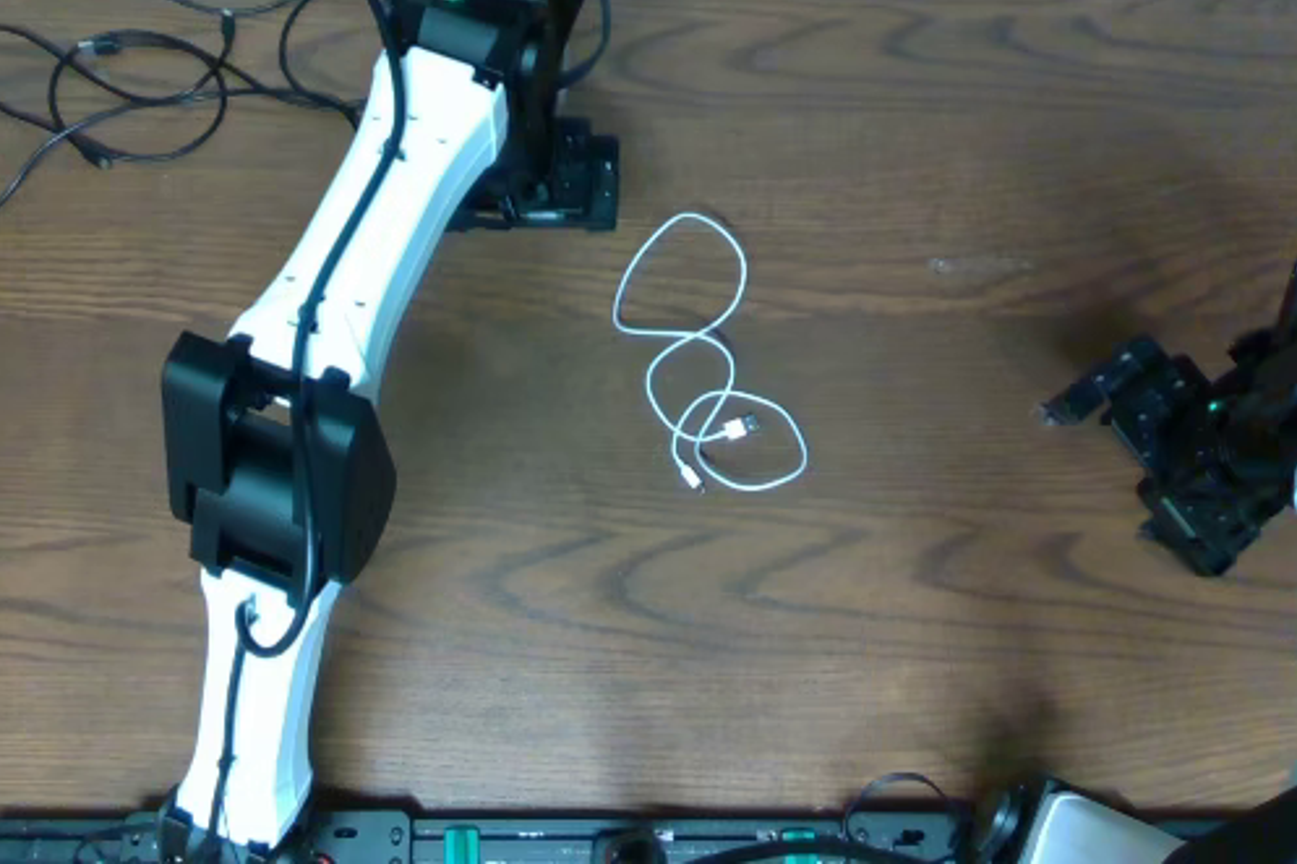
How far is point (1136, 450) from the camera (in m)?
0.69
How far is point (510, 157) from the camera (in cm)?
69.3
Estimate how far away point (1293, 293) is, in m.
0.62
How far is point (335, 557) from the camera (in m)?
0.54
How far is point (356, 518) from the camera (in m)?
0.55
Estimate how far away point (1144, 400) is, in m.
0.69
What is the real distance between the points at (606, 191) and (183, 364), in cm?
34.6
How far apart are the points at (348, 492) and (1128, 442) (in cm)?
45.6
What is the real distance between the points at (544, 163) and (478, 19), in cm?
15.8
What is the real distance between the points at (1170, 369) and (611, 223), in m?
0.34
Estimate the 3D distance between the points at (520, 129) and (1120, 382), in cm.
38.8
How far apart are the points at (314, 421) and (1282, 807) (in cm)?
38.8
